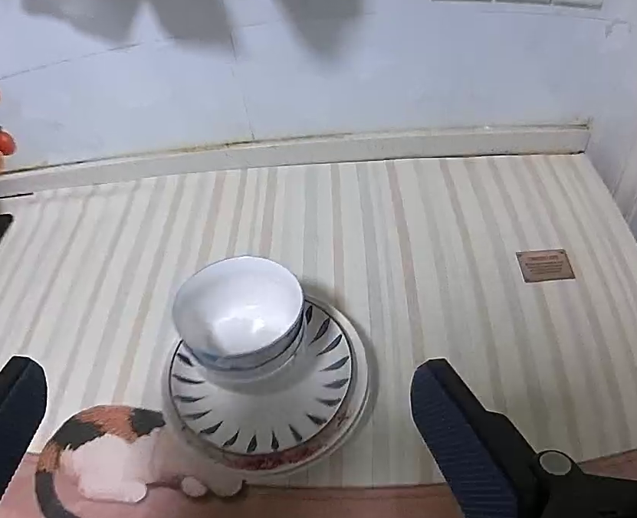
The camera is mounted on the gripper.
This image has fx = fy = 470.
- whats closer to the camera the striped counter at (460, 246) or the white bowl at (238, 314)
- the white bowl
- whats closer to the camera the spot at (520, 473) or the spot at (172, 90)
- the spot at (520, 473)
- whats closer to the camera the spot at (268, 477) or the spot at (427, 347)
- the spot at (268, 477)
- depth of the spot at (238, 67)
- 59.8cm
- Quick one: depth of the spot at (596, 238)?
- 57.0cm
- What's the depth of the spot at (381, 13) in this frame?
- 54.3cm
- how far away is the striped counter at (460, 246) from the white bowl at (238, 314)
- 30.2cm
